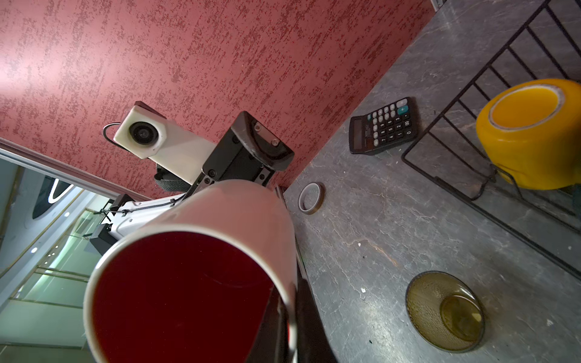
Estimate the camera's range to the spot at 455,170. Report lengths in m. about 0.346 metres
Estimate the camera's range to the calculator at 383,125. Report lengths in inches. about 19.0 inches
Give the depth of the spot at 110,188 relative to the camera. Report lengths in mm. about 647 millimetres
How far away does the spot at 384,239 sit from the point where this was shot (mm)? about 388 millimetres
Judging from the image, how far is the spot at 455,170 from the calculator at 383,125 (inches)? about 7.1 inches
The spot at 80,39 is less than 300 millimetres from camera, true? no
